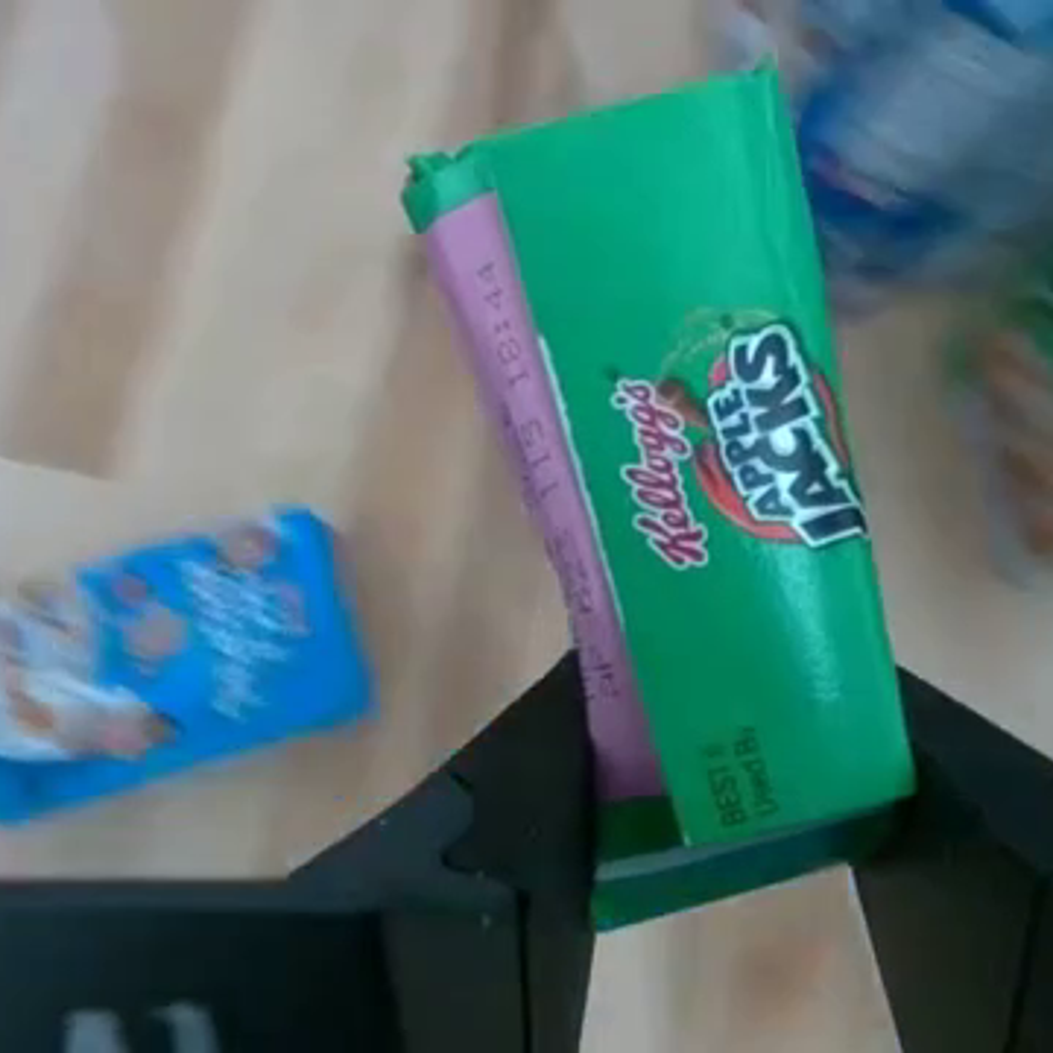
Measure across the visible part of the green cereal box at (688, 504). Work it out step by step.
Physical span ≈ 7.0 cm
Opposite edges: (584, 115), (787, 875)
Apparent span = √((787 - 584)² + (875 - 115)²) = 787 px
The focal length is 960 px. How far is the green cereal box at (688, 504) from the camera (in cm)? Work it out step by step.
Distance from the camera = focal length × physical span / apparent span = 960 × 7.0 / 787 = 8.5 cm
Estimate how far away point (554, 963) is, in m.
0.077
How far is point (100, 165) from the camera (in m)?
0.388
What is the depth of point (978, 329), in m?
0.263
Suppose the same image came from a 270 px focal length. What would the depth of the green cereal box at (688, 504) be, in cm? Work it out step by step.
Distance from the camera = focal length × physical span / apparent span = 270 × 7.0 / 787 = 2.4 cm
